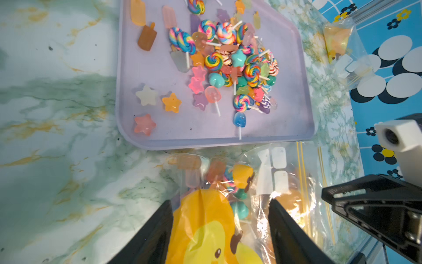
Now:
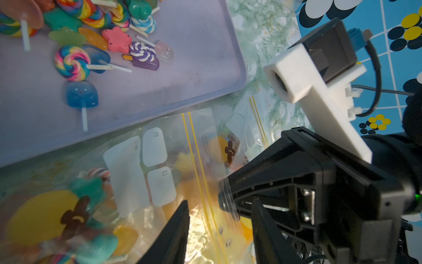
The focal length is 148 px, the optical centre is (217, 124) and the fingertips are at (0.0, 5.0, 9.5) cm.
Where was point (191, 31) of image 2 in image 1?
[286, 93]
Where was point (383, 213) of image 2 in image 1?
out of view
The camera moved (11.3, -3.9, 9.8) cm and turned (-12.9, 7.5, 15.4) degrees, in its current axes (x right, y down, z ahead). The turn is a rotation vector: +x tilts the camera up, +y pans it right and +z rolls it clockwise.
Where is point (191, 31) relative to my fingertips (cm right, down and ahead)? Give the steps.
In image 1: (286, 93)
Lens distortion: small
Corrected for the turn = (286, 93) rotated by (12.9, -7.5, -15.4) degrees = (253, 43)
Shift in x = 253 - 191 = 62 px
Pixels from centre = 253 - 217 = 36 px
Depth = (focal length * move right - pixels from centre * move ahead) / shift = (148 * 11.3 - 36 * 9.8) / 62 = (1672.4 - 352.8) / 62 = 1319.6 / 62 = 21.3 cm
Right of the camera ~ -3.8 cm
Down from the camera ~ -12.5 cm
Offset = (right, down, depth) - fingertips = (-3.8, -12.5, 21.3) - (0.0, 5.0, 9.5) = (-3.8, -17.5, 11.8) cm
Would the fingertips close on that exact spot? no
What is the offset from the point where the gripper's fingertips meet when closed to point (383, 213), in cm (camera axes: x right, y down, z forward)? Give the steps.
In image 1: out of view, so can't triangulate
Estimated depth ~ 7.9 cm
Right of the camera ~ 8.8 cm
Down from the camera ~ 4.5 cm
Offset = (right, down, depth) - fingertips = (8.8, 4.5, 7.9) - (0.0, 5.0, 9.5) = (8.8, -0.5, -1.6) cm
Would the fingertips close on that exact spot? no
